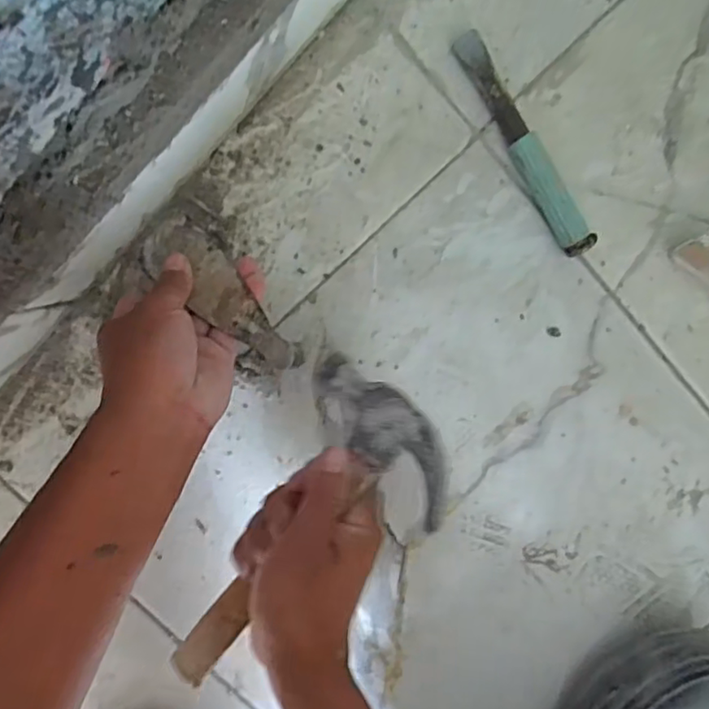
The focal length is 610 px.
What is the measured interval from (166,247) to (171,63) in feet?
0.411

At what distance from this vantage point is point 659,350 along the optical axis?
0.444 m

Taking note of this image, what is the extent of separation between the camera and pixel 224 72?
1.015ft

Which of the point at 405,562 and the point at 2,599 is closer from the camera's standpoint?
the point at 2,599

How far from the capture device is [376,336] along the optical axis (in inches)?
16.85

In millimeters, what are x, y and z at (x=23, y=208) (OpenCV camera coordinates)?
(-165, -73, 303)

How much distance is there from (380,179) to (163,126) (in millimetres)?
154

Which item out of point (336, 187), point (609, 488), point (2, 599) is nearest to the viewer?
point (2, 599)

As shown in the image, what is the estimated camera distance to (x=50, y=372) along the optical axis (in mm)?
415

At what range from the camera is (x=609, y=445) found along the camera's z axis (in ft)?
1.487

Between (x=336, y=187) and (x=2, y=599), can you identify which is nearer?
(x=2, y=599)

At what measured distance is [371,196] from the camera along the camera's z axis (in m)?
0.415

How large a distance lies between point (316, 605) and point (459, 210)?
0.882 feet

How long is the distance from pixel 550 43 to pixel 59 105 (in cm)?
32.3

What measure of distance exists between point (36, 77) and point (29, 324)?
0.596 feet

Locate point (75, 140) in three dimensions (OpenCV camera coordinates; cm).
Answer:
(-13.9, -10.6, 30.3)

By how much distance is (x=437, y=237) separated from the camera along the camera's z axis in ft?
1.385

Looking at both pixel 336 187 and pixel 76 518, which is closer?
pixel 76 518

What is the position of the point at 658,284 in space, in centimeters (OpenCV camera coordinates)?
(21.8, -5.0, 43.6)

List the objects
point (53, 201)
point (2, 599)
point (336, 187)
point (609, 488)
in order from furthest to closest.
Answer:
point (609, 488)
point (336, 187)
point (53, 201)
point (2, 599)

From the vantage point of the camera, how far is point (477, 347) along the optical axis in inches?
17.16

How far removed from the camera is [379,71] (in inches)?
15.93
